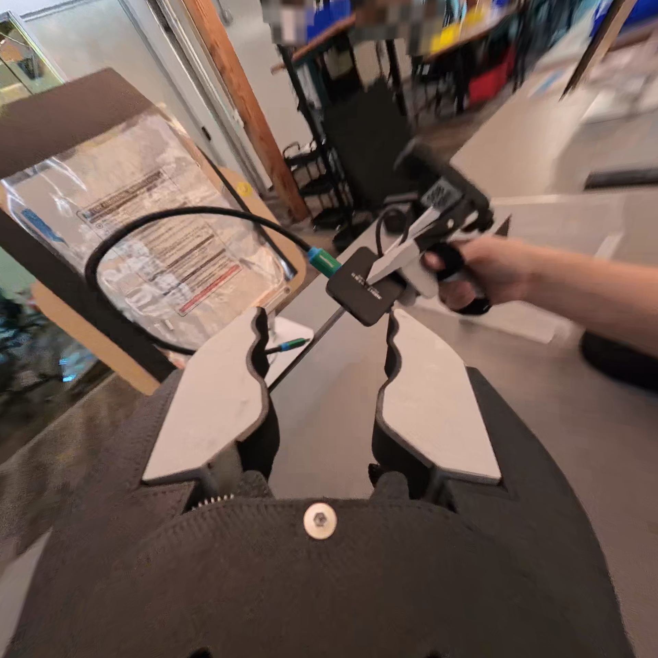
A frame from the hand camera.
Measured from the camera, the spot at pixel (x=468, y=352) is 42.8 centimetres away.
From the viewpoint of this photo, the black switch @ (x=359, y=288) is 26.2 centimetres away.
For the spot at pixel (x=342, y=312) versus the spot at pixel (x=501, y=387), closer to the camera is the spot at pixel (x=501, y=387).
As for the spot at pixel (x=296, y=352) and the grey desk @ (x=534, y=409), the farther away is the spot at pixel (x=296, y=352).
